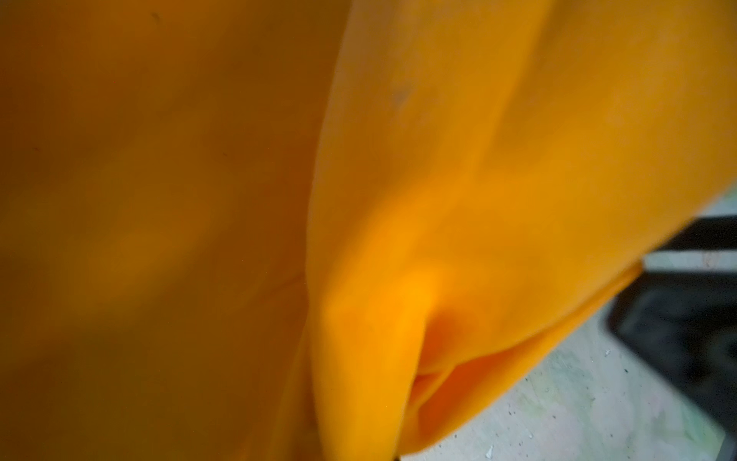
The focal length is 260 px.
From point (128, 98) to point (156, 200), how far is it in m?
0.035

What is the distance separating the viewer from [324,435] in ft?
0.225

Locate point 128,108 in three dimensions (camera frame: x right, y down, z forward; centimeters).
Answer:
(-8.5, -4.8, 9.4)

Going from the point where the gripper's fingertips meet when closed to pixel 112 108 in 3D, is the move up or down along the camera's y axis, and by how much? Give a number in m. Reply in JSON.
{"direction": "up", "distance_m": 0.098}

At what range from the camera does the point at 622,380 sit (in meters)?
0.189

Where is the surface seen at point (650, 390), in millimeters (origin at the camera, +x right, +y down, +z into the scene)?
(224, 101, 197)

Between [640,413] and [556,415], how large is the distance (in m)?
0.087

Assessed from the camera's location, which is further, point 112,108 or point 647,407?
point 647,407

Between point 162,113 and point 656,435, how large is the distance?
36.6 centimetres

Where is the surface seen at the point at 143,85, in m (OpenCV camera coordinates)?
(-0.080, -0.057, 0.096)

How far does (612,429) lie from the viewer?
182 millimetres

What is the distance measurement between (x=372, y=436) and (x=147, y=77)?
0.138 m

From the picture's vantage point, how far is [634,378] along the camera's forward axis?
0.192 meters

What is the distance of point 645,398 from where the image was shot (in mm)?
195

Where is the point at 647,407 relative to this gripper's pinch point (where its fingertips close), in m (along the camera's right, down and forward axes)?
(0.220, 0.061, 0.101)

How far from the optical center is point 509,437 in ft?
0.506

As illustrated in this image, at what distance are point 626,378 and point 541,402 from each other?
86 mm

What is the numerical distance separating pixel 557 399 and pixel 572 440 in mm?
29

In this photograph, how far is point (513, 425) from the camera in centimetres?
15.6

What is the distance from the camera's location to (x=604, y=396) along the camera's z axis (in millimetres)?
182

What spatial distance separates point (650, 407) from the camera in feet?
0.645
